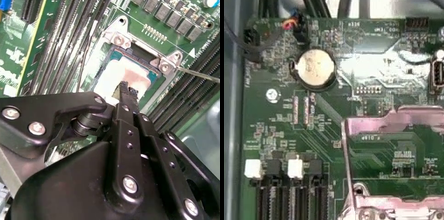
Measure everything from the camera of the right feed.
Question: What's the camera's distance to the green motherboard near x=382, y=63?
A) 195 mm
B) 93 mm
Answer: A)

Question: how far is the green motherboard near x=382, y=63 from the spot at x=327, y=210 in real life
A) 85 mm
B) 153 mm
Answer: A)

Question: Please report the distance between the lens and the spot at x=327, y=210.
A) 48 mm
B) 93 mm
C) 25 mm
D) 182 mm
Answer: D)

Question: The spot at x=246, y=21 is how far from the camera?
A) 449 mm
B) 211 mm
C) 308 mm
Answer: B)

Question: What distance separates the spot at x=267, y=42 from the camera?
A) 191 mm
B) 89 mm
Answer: A)

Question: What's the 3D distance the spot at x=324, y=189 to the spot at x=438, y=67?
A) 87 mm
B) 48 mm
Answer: A)

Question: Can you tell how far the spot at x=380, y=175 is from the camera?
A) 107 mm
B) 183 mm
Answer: B)

